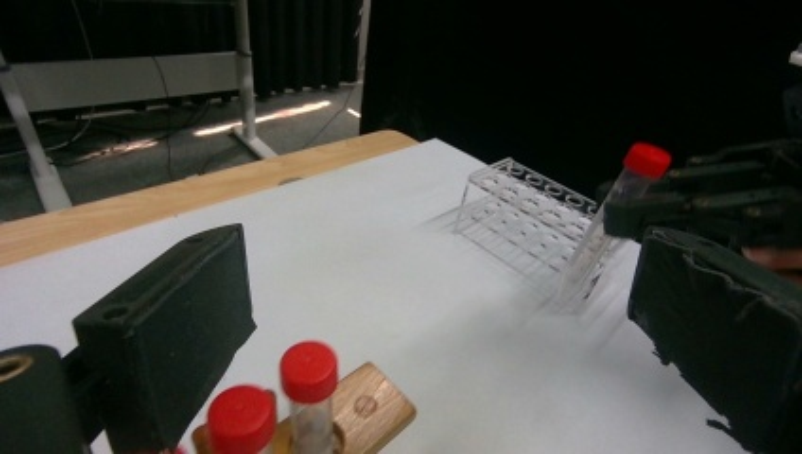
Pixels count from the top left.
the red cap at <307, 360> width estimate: 19mm
